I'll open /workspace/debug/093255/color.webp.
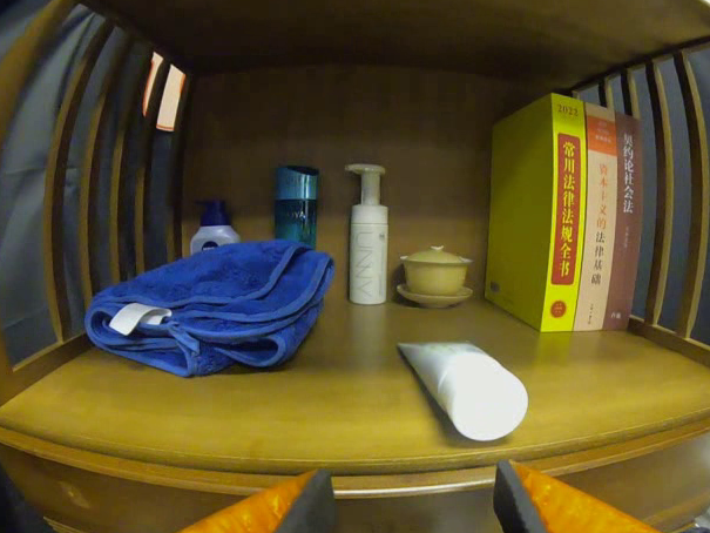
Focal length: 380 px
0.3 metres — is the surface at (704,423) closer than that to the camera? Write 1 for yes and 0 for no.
1

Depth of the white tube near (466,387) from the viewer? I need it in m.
0.156 metres.

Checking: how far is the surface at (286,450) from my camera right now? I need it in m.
0.156 metres.

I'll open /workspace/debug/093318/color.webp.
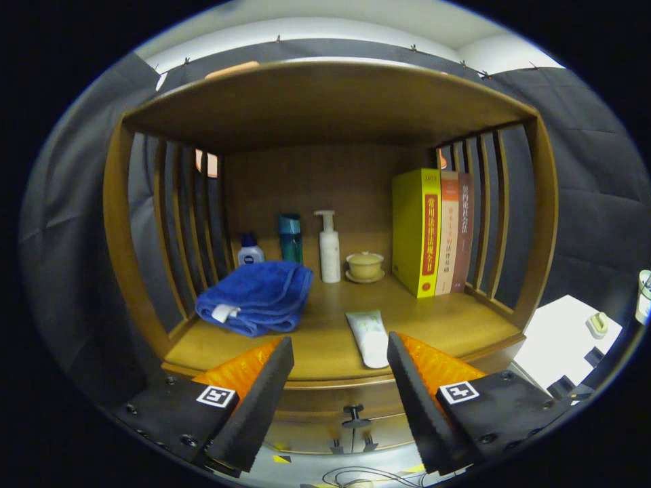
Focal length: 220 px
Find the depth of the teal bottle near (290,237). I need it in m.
0.494 metres.

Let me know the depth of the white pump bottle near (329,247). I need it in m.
0.508 metres.

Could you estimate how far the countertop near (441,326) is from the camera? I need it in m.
0.291 metres.

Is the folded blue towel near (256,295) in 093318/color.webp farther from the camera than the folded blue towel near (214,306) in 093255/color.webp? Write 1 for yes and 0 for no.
1

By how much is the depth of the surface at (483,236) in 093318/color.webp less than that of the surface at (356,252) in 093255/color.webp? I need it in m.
0.125 metres.

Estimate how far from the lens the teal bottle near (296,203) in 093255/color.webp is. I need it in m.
0.444 metres.

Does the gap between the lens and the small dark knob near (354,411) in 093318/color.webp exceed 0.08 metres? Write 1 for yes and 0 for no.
1

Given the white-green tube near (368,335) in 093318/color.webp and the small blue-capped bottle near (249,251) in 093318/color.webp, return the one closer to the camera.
The white-green tube.

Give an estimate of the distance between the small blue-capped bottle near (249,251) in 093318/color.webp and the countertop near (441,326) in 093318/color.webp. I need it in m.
0.436 metres.

